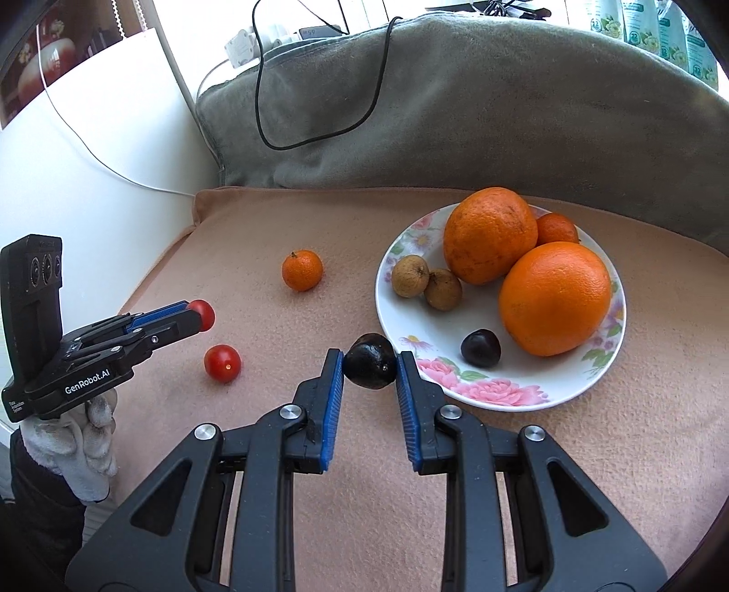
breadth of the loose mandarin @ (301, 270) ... 3.7 cm
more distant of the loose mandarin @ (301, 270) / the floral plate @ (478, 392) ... the loose mandarin
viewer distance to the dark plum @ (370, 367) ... 11.0 cm
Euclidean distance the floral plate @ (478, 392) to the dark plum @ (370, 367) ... 6.3 cm
